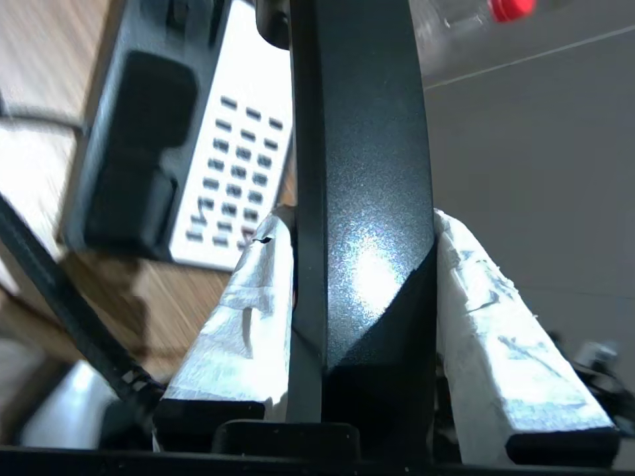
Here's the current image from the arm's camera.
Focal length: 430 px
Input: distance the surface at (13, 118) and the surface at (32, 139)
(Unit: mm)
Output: 17 millimetres
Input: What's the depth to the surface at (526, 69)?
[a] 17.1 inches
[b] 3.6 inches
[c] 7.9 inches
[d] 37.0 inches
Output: [d] 37.0 inches
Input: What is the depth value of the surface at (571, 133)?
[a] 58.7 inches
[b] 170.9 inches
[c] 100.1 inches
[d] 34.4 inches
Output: [d] 34.4 inches
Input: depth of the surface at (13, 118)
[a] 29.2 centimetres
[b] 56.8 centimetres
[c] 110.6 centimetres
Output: [a] 29.2 centimetres
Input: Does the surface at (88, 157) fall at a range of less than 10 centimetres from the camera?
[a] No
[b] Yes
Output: [a] No
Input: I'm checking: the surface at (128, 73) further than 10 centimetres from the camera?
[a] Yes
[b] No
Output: [a] Yes
